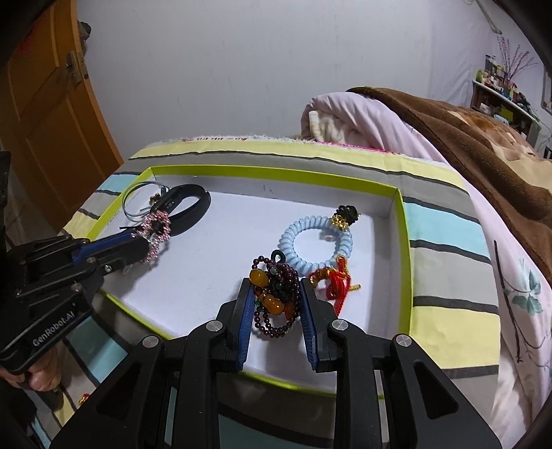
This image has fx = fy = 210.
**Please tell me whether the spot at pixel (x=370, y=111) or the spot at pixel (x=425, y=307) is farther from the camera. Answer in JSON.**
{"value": "spot at pixel (x=370, y=111)"}

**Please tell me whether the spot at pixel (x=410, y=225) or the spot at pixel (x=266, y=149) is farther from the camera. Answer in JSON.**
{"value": "spot at pixel (x=266, y=149)"}

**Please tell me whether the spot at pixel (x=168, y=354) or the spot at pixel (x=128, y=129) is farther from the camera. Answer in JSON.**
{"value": "spot at pixel (x=128, y=129)"}

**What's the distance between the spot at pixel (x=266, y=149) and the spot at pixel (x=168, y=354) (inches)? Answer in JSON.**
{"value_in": 10.2}

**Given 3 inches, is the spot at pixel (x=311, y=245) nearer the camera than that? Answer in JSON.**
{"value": false}

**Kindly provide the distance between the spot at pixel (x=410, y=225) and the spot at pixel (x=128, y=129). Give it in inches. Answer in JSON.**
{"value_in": 54.2}

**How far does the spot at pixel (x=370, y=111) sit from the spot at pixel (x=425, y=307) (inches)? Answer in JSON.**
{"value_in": 16.4}

